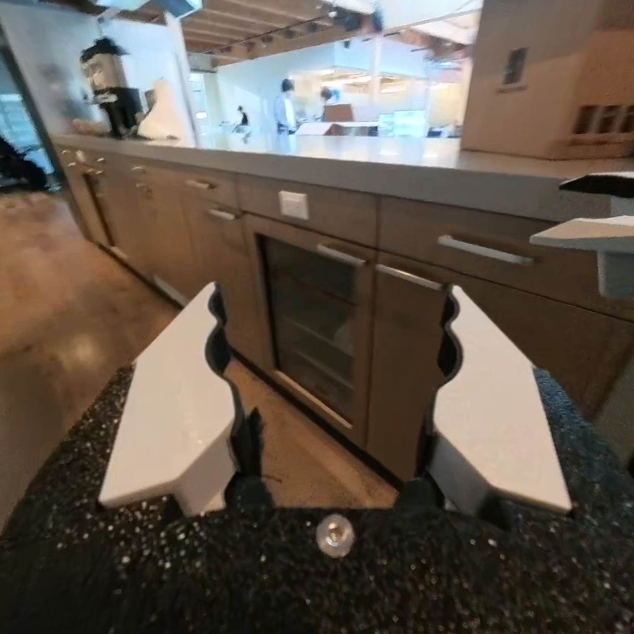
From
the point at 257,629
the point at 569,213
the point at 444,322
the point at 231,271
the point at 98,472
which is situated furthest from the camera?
the point at 231,271

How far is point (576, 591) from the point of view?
0.147 feet

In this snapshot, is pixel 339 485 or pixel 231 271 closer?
pixel 339 485

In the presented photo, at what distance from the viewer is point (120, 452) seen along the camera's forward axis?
6.8 centimetres

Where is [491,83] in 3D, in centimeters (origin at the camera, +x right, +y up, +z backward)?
(45.0, 60.2, -79.2)

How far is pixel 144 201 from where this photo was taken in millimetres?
1906

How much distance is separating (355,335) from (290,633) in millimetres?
942

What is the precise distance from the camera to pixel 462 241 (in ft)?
2.01

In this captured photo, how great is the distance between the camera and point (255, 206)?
110.0cm

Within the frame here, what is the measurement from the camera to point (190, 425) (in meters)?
0.07

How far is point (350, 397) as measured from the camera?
1.16 meters

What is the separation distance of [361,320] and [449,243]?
373 mm

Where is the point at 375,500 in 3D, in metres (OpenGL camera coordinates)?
(0.213, -0.648, -1.137)

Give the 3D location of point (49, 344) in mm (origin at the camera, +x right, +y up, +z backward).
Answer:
(-1653, -166, -2071)

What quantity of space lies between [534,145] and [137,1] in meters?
6.04

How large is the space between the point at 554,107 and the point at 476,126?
27.1 cm

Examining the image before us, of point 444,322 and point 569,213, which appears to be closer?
point 444,322

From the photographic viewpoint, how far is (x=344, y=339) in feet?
3.53

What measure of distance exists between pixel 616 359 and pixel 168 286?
7.668 ft

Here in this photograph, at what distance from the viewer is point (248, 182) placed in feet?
3.49

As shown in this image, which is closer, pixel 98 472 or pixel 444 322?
pixel 98 472

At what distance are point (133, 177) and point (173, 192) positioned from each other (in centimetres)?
55.0

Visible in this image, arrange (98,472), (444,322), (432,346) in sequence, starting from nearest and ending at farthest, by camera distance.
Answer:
(98,472) < (444,322) < (432,346)
